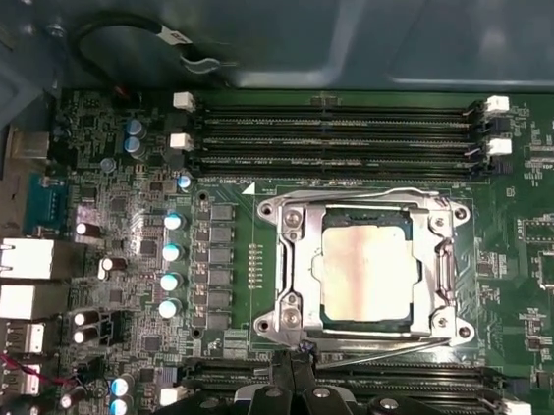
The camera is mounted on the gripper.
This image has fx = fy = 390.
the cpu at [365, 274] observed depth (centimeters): 18.0
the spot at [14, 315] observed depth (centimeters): 16.0
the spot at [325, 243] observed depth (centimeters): 18.3
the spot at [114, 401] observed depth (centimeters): 17.3
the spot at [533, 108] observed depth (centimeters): 20.1
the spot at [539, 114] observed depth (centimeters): 20.1
